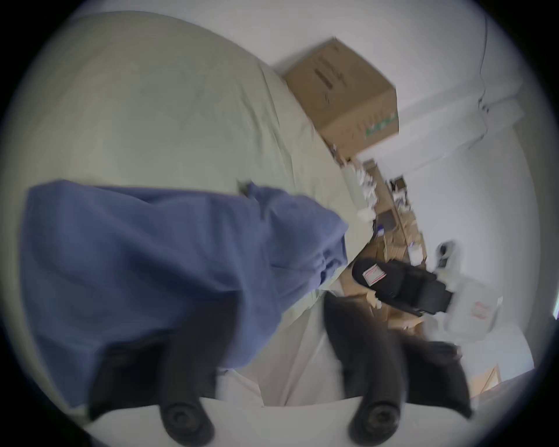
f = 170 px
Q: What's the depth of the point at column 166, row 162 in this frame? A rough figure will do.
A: 14 cm
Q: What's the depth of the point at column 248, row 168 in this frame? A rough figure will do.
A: 23 cm
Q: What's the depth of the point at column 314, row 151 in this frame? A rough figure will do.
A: 55 cm
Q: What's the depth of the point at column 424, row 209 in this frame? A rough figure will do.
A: 217 cm
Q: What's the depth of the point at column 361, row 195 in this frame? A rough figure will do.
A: 75 cm
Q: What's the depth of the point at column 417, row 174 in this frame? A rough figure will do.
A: 220 cm
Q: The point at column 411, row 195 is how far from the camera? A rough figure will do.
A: 229 cm
